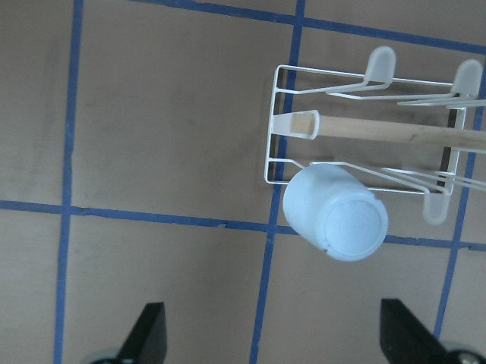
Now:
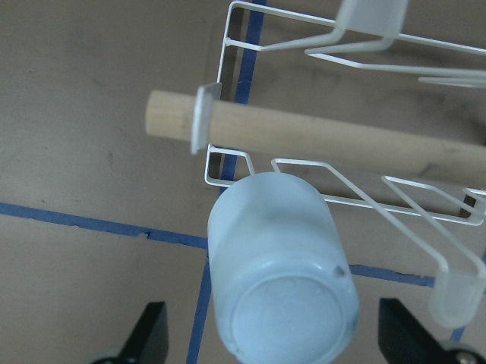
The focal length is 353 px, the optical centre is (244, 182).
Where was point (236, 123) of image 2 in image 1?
[331, 123]
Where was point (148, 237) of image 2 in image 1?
[226, 227]
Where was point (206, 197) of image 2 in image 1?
[264, 194]
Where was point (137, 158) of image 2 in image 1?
[217, 171]
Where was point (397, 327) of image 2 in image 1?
on the gripper
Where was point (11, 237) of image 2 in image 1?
[128, 235]
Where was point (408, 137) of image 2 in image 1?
[402, 124]
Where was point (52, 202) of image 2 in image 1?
[159, 206]
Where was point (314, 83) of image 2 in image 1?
[331, 111]
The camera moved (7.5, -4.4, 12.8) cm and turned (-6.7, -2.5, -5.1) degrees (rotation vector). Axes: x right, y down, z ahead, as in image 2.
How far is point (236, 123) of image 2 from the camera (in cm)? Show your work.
Same point in image 1: (331, 123)
Lens distortion: small
Corrected for the turn = (331, 123) rotated by (6.7, 2.5, 5.1) degrees = (357, 88)
Disparity in x = 357 - 236 = 121 px
Pixels from centre = 357 - 244 = 113 px
Depth = (focal length · move right - pixels from centre · move ahead) / disparity = (353 · 7.5 - 113 · 12.8) / 121 = (2647.5 - 1446.4) / 121 = 1201.1 / 121 = 9.9 cm
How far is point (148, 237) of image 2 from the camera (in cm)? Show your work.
Same point in image 1: (226, 227)
Lens distortion: small
Corrected for the turn = (226, 227) rotated by (6.7, 2.5, 5.1) degrees = (239, 184)
Disparity in x = 239 - 148 = 91 px
Pixels from centre = 239 - 244 = -5 px
Depth = (focal length · move right - pixels from centre · move ahead) / disparity = (353 · 7.5 - (-5) · 12.8) / 91 = (2647.5 - (-64)) / 91 = 2711.5 / 91 = 29.8 cm
